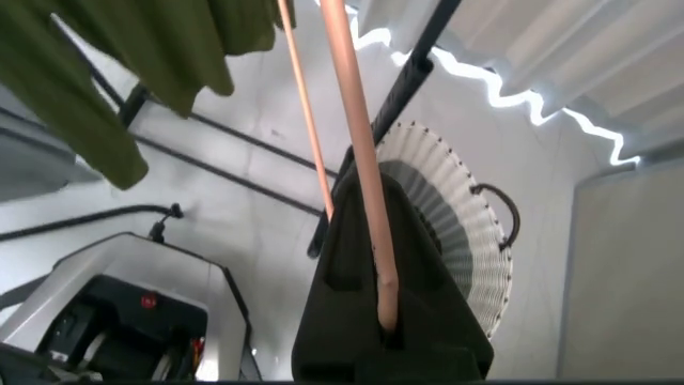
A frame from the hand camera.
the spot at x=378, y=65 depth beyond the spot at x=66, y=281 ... 55.0 cm
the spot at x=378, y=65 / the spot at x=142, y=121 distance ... 84.3 cm
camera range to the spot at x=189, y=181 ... 109.2 cm
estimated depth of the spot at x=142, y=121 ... 110.7 cm
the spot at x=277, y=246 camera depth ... 108.6 cm
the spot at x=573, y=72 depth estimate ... 118.2 cm
